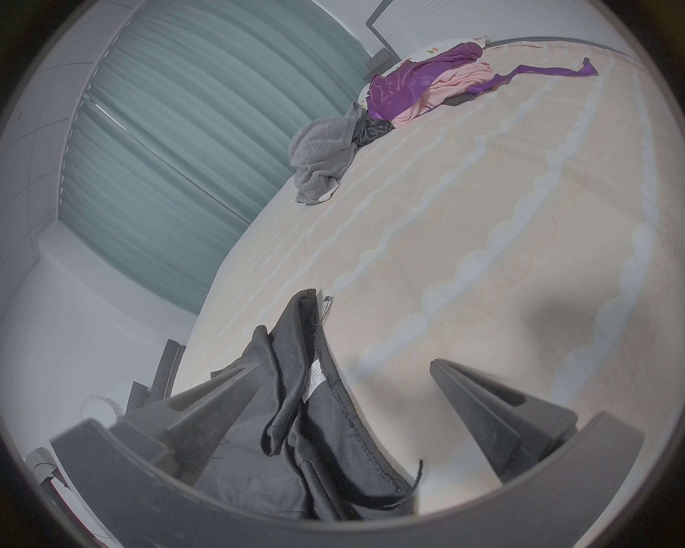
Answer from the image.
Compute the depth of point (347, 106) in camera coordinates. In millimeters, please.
1089mm
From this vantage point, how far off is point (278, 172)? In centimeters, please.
130.9cm
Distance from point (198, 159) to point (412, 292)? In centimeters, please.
175.9cm
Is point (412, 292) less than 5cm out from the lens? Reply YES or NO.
NO
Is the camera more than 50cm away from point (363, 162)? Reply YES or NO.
NO
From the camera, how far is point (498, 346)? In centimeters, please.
6.7cm
